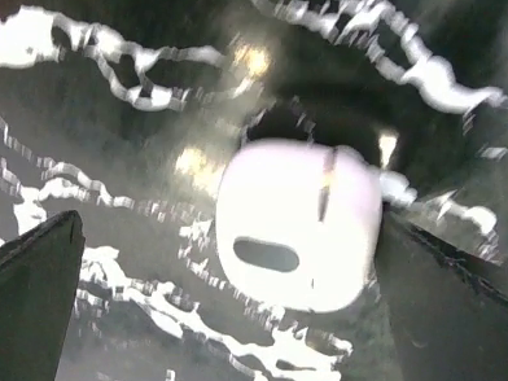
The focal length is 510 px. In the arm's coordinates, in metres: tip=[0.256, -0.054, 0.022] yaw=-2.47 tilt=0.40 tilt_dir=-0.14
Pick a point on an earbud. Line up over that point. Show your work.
Earbud: at (301, 224)
Where the gripper would land: (223, 220)
Error right in the image ~ 0.024 m
Error up in the image ~ 0.013 m
Image right, in the arm's axes = (cos(yaw), sin(yaw)) = (cos(-2.47), sin(-2.47)) = (-0.783, -0.622)
Image up, in the arm's axes = (-sin(yaw), cos(yaw)) = (0.622, -0.783)
Move = error right * image right + error up * image up = 0.024 * (-0.783, -0.622) + 0.013 * (0.622, -0.783) = (-0.011, -0.025) m
Goal = tip + move = (0.256, -0.054) + (-0.011, -0.025) = (0.245, -0.079) m
Distance to move = sqrt((-0.011)**2 + (-0.025)**2) = 0.027 m
Lined up before moving (within 0.02 m)? 0.027 >= 0.02, so no
